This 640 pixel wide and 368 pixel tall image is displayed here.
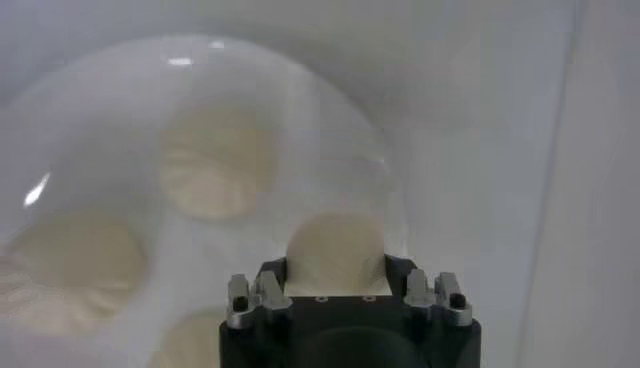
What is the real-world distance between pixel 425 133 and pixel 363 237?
15.0 centimetres

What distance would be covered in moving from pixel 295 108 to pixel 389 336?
189 millimetres

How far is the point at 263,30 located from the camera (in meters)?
0.271

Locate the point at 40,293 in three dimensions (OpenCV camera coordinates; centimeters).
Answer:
(-19.9, 7.3, 23.0)

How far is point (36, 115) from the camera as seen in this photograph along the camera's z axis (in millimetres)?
213

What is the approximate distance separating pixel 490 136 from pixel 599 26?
19.4cm

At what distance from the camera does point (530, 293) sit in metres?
0.369

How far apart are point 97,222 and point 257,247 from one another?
0.119m

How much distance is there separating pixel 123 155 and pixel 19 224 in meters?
0.080

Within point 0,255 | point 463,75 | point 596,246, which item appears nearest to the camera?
point 0,255

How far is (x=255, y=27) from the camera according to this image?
0.883 feet

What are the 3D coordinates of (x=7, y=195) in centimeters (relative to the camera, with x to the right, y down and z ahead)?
(-20.9, 0.3, 21.7)

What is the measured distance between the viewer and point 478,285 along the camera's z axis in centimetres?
35.3

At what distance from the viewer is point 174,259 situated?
0.258 meters

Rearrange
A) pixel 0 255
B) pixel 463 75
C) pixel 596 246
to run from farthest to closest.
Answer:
pixel 596 246, pixel 463 75, pixel 0 255

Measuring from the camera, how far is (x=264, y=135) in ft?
0.884

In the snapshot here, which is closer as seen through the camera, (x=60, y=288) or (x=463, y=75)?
(x=60, y=288)

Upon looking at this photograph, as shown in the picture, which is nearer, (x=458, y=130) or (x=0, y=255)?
(x=0, y=255)

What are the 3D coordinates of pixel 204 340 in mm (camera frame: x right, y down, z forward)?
(-96, 123, 267)

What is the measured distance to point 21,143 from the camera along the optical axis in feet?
0.704

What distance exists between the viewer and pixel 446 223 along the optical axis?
0.336 meters

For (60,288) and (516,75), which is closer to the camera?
(60,288)

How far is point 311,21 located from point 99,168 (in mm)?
205
